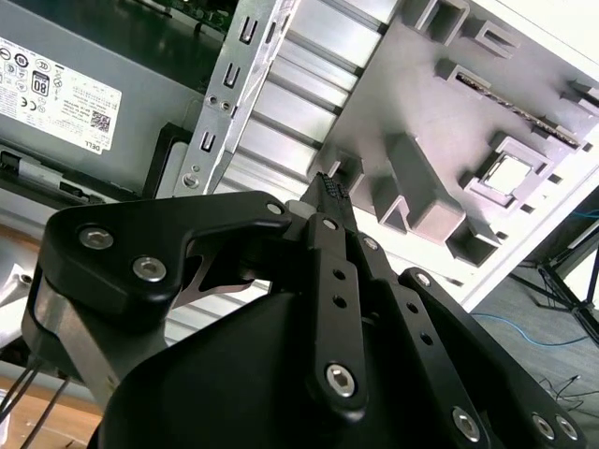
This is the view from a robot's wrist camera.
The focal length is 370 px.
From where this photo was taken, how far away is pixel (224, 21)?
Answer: roughly 12.0 in
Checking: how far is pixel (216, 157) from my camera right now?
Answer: roughly 8.0 in
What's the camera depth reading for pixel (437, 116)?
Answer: roughly 13.7 in
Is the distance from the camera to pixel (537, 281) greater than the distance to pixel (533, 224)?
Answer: yes
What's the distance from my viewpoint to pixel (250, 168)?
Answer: roughly 15.5 in
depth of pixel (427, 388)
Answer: roughly 2.8 in
